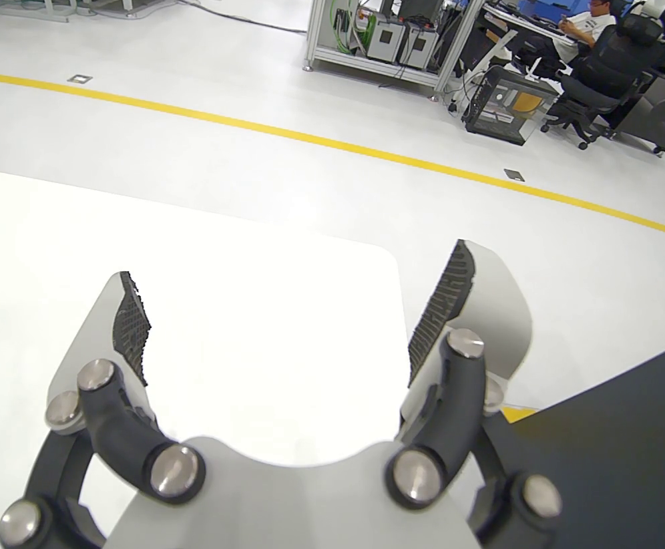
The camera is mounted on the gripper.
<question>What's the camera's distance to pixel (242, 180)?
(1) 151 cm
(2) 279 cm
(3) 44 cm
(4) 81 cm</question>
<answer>1</answer>
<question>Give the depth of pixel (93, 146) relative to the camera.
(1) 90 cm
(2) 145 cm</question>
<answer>2</answer>
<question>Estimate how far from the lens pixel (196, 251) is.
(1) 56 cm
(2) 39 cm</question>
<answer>2</answer>
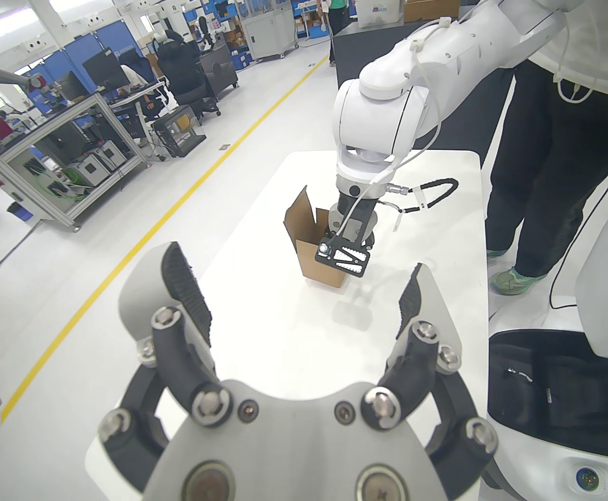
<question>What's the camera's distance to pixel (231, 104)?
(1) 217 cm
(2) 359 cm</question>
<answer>2</answer>
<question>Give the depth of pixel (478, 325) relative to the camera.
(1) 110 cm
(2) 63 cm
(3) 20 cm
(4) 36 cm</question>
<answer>4</answer>
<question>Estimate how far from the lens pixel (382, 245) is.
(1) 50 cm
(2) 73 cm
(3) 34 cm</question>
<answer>1</answer>
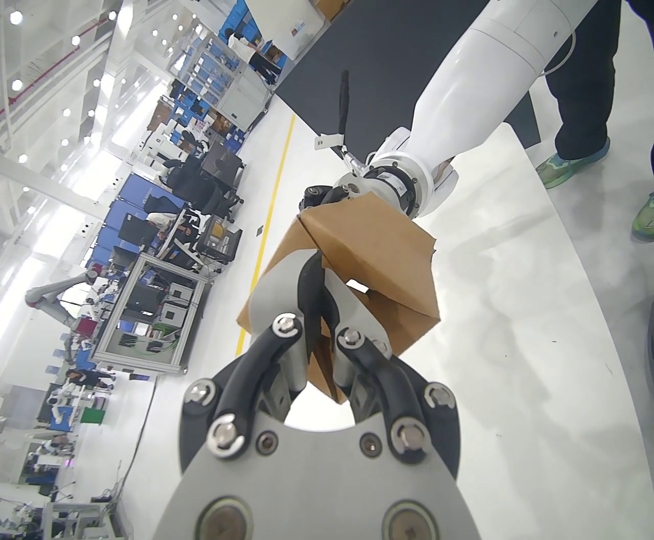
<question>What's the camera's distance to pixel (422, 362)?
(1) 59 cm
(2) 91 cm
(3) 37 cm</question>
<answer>3</answer>
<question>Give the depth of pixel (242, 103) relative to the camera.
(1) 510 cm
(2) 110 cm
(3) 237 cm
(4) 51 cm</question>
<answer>1</answer>
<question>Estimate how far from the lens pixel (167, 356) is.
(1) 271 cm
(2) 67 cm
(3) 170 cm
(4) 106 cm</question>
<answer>1</answer>
